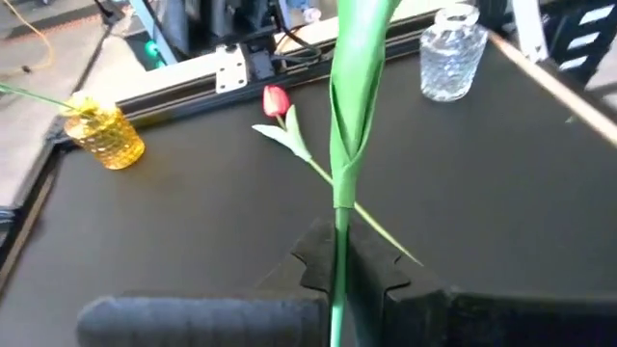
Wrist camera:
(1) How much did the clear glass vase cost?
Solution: The photo doesn't show what the vase cost, so I can't tell.
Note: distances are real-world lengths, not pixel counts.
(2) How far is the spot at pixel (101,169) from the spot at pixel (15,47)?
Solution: That's roughly 458.1cm.
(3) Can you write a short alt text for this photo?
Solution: A gripper holds a green flower stem above a dark table with other items on it.
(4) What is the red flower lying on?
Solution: The dark tabletop.
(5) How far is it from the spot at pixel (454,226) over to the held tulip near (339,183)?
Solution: Roughly 24.6cm.
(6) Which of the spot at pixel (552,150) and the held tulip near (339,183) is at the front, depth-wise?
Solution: The held tulip near (339,183) sits closer.
